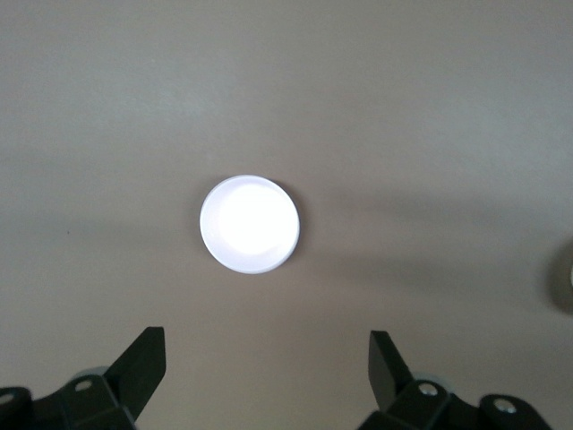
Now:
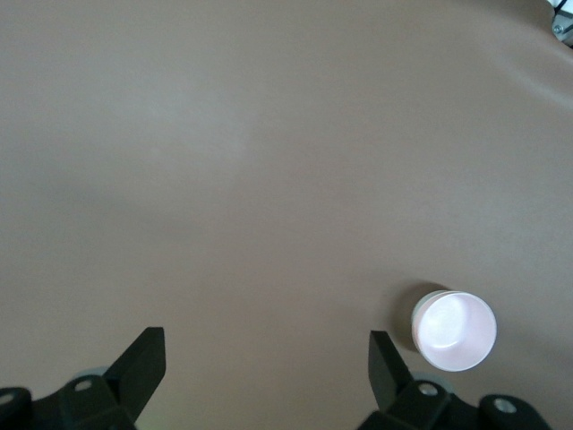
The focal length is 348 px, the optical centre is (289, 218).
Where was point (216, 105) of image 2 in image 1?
[273, 76]
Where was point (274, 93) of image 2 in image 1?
[347, 43]
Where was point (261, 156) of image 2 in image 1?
[347, 130]
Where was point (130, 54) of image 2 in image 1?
[142, 33]
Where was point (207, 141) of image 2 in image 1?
[272, 128]
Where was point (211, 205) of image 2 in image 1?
[296, 207]
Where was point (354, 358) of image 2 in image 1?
[503, 346]
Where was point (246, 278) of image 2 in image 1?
[358, 284]
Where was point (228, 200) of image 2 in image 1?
[316, 196]
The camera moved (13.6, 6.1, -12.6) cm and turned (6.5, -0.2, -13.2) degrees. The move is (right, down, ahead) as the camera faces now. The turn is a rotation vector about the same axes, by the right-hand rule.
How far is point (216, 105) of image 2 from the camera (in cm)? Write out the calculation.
Match in image 1: (273, 76)
Lens distortion: small
Corrected for the turn = (273, 76) rotated by (-6.5, 0.2, 13.2) degrees = (302, 120)
Parallax in x = 302 − 216 = 86 px
Pixels from centre = 302 − 289 = 13 px
Depth = (focal length × move right − pixels from centre × move ahead) ÷ parallax = (348 × 13.6 − 13 × (-12.6)) ÷ 86 = (4732.8 − (-163.8)) ÷ 86 = 4896.6 ÷ 86 = 56.9 cm
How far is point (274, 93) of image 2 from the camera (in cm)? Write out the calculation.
Match in image 1: (347, 43)
Lens distortion: small
Corrected for the turn = (347, 43) rotated by (-6.5, 0.2, 13.2) degrees = (378, 106)
Parallax in x = 378 − 274 = 104 px
Pixels from centre = 378 − 289 = 89 px
Depth = (focal length × move right − pixels from centre × move ahead) ÷ parallax = (348 × 13.6 − 89 × (-12.6)) ÷ 104 = (4732.8 − (-1121.4)) ÷ 104 = 5854.2 ÷ 104 = 56.3 cm
